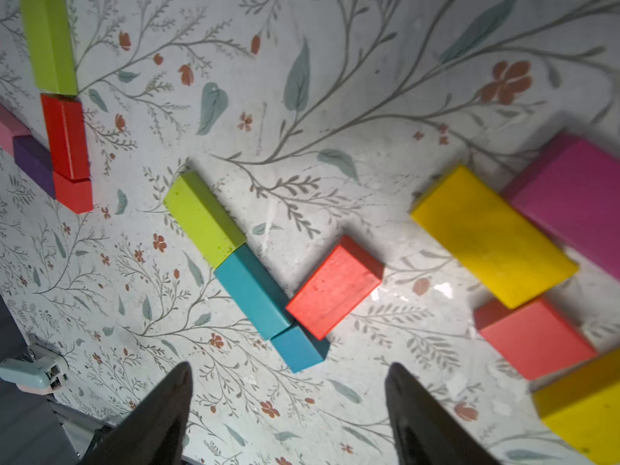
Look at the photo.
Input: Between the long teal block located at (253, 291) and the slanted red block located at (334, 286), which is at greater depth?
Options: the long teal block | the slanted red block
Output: the long teal block
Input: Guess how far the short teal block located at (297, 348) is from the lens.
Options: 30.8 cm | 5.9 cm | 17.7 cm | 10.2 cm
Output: 17.7 cm
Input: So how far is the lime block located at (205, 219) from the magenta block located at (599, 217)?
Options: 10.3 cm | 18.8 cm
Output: 18.8 cm
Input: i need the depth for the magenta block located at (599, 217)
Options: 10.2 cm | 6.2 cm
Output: 10.2 cm
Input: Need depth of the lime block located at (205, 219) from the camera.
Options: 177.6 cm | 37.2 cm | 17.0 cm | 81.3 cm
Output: 17.0 cm
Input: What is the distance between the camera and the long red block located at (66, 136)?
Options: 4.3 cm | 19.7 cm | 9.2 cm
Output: 19.7 cm
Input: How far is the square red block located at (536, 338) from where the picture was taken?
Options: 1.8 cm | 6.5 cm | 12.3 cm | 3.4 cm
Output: 12.3 cm
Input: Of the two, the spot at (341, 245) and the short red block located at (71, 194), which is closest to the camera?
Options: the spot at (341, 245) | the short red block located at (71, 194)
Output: the spot at (341, 245)
